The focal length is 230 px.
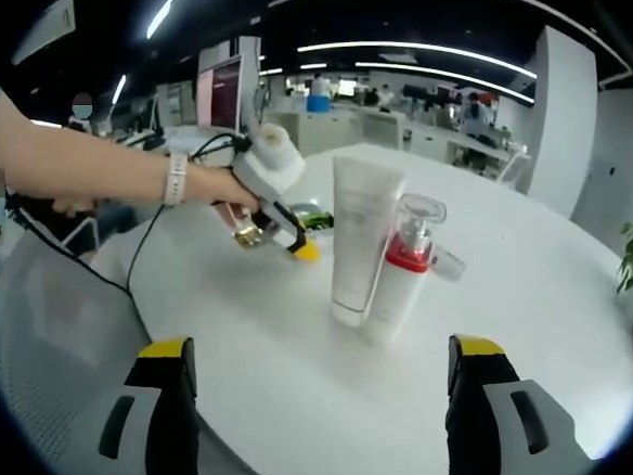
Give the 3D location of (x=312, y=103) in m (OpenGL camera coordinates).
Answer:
(-0.060, 1.822, -2.752)

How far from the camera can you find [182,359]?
7.8cm

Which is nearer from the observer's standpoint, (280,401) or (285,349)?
(280,401)

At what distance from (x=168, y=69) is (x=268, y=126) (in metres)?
5.36

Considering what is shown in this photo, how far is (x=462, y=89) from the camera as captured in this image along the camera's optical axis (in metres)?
3.28

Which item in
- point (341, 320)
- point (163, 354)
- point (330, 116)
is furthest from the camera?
point (330, 116)

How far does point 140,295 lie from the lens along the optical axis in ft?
0.90

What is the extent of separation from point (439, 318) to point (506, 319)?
125 mm

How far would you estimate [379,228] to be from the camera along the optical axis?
0.18m

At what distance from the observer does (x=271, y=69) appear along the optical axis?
13.018 feet

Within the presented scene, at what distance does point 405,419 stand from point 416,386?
0.131 feet

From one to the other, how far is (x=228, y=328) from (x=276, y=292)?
0.275 ft

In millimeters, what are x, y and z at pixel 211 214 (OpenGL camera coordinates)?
(-237, 53, -482)

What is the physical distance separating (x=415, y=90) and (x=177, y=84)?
16.600 feet

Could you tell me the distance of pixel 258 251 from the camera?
0.38 m

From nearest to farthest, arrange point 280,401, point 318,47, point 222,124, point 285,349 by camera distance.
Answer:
1. point 280,401
2. point 285,349
3. point 222,124
4. point 318,47

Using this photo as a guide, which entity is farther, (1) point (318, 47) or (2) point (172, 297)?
(1) point (318, 47)

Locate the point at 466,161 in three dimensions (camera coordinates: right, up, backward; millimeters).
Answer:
(2047, 1053, -2533)

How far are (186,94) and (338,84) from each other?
3322 mm

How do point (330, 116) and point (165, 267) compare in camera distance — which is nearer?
point (165, 267)

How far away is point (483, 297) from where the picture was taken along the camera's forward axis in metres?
0.28

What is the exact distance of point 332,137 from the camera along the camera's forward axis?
2.59 meters

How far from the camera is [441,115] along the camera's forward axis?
3.36 metres
